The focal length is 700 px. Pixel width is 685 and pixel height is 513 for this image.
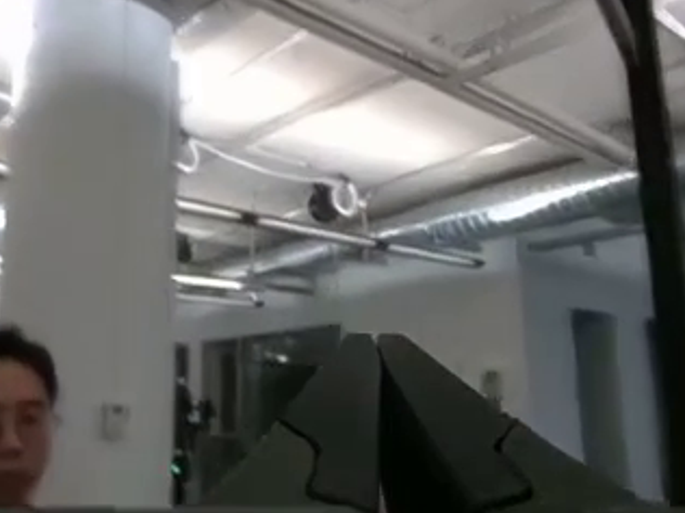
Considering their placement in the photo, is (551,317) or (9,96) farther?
(551,317)

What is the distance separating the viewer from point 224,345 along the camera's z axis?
5550mm

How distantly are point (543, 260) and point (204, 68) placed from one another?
3.196m

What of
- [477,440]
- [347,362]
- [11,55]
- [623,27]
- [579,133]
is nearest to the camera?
[477,440]

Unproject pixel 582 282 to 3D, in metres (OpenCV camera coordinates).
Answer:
(1.875, 0.204, 5.555)

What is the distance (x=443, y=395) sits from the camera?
0.083 metres

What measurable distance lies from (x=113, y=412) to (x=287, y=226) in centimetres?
241.5

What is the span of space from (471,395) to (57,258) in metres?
2.940

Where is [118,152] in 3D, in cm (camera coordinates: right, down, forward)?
(-93.5, -43.2, 288.2)

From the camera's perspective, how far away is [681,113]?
4.156 meters

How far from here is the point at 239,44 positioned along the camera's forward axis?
3.405 m

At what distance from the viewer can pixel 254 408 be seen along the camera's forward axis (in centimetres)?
543.7

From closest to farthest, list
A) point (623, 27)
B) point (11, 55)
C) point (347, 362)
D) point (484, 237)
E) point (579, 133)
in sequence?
point (347, 362) < point (623, 27) < point (11, 55) < point (579, 133) < point (484, 237)

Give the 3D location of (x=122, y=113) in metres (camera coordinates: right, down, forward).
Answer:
(-0.928, -0.602, 2.912)

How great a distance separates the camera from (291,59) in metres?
3.557

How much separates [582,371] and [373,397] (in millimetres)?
5707

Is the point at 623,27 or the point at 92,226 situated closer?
the point at 623,27

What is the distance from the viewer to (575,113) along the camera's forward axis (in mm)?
4270

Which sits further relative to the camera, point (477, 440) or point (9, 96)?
point (9, 96)

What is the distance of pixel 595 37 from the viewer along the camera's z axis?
11.270 ft

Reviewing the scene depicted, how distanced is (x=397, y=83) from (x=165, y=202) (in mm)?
1530

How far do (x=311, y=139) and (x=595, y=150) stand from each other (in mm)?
1812

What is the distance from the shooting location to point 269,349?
5.576 meters
